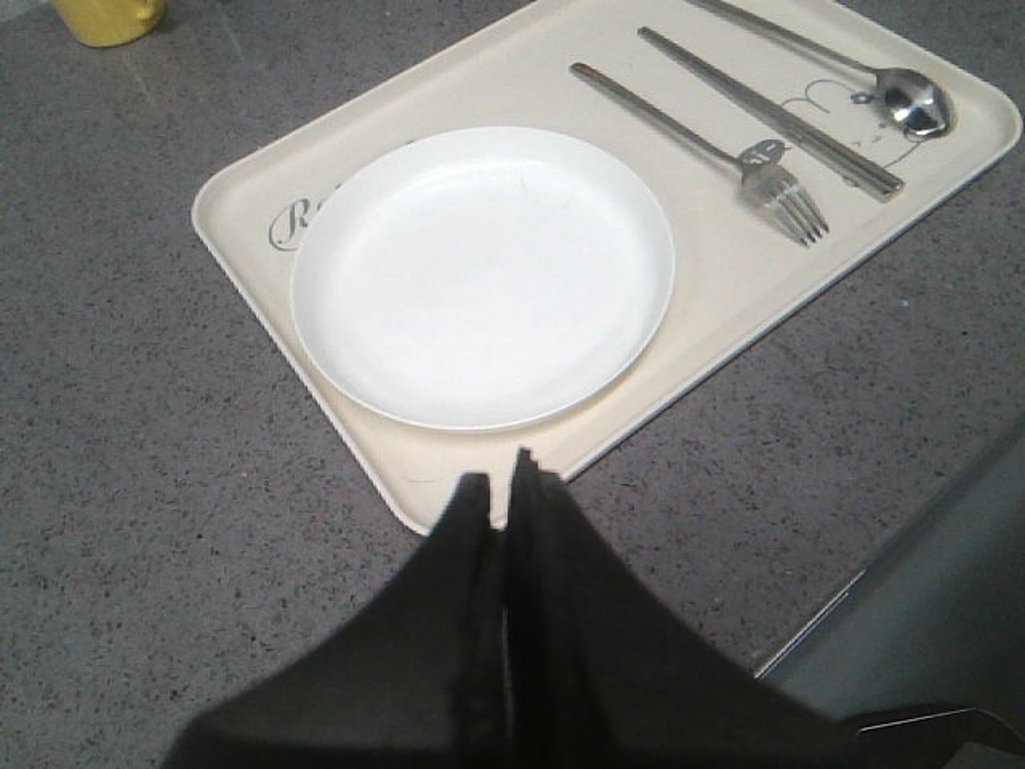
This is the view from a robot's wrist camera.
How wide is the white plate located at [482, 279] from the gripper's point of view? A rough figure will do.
18 cm

